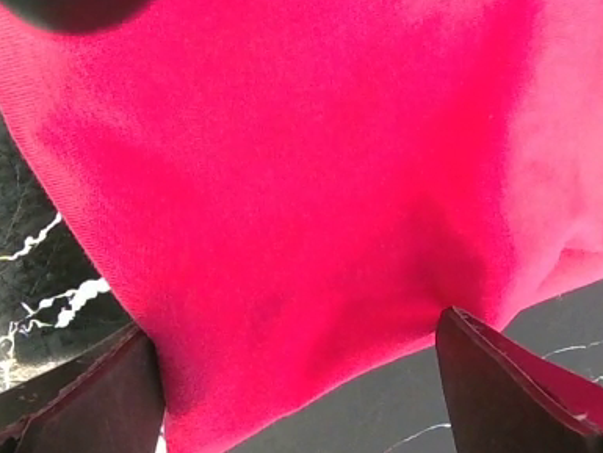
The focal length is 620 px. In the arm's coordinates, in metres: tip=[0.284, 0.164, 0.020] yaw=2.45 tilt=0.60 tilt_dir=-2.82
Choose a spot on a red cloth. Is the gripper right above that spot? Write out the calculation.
Red cloth: at (420, 86)
Spot straight below the gripper: (296, 323)
Error right in the picture ≈ 0.027 m
Error up in the picture ≈ 0.056 m
Picture right, in the arm's axes = (cos(yaw), sin(yaw)) = (cos(2.45), sin(2.45)) = (-0.770, 0.638)
Picture up, in the arm's axes = (-sin(yaw), cos(yaw)) = (-0.638, -0.770)
Move = error right × picture right + error up × picture up = 0.027 × (-0.770, 0.638) + 0.056 × (-0.638, -0.770) = (-0.057, -0.026) m
Target = tip + move = (0.284, 0.164) + (-0.057, -0.026) = (0.227, 0.138) m
Length of the move = √((-0.057)² + (-0.026)²) = 0.063 m
Lined up (within 0.02 m)? 0.063 ≥ 0.02, so no
